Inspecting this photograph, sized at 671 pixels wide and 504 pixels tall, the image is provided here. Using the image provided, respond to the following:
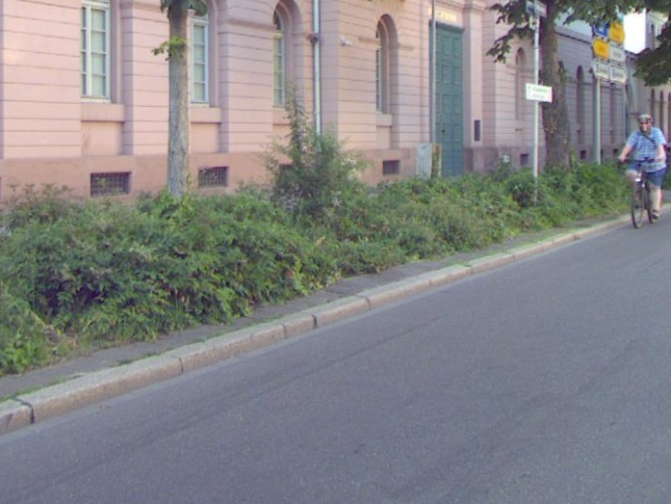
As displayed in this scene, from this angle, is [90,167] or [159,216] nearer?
[159,216]

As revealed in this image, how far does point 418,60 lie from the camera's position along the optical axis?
2584cm

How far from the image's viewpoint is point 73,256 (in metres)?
7.11

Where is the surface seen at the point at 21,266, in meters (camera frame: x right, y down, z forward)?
(-2.35, 0.13, 7.00)

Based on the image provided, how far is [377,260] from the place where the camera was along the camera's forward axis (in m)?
10.6

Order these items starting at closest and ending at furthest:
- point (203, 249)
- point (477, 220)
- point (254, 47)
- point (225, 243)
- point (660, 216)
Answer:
point (203, 249)
point (225, 243)
point (477, 220)
point (660, 216)
point (254, 47)

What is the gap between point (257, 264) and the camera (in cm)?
852

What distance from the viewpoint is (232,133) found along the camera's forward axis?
19199mm

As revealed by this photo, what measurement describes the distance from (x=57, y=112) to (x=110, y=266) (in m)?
8.39

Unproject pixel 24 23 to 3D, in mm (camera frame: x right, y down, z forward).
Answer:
(-4746, -3338, 13944)

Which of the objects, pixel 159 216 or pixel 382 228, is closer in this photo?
pixel 159 216

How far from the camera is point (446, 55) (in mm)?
29590

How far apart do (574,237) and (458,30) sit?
54.3 feet

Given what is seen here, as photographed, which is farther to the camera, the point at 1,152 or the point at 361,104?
the point at 361,104

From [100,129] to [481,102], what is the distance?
1794 centimetres

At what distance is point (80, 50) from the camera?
1506 centimetres

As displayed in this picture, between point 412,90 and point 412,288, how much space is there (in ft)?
53.8

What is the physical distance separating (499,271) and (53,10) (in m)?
7.98

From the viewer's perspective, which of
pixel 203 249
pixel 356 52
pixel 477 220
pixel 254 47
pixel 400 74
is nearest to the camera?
pixel 203 249

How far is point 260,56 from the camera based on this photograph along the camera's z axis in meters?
20.0

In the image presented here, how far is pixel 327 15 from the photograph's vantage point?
71.9 ft

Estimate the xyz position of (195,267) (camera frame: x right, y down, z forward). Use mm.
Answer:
(-1093, 123, 7489)

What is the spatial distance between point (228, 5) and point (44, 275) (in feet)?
41.8
